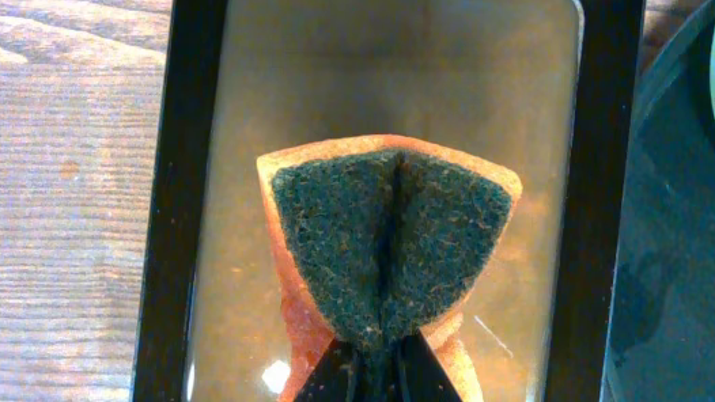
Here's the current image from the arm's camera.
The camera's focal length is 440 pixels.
1. Please tell me the depth of pixel (146, 46) as seen from the camera.
0.212 m
2. How far does the camera sit from pixel (22, 182)?
0.214 m
3. What's the distance to pixel (521, 93) from the camera position?
0.211 m
4. Could you check if pixel (87, 314) is closer to the camera than 0.098 m?
no
5. If I'm looking through this camera, how far away is pixel (90, 276)?
0.215 m
6. what is distance of pixel (707, 99) to the camera
0.209 m
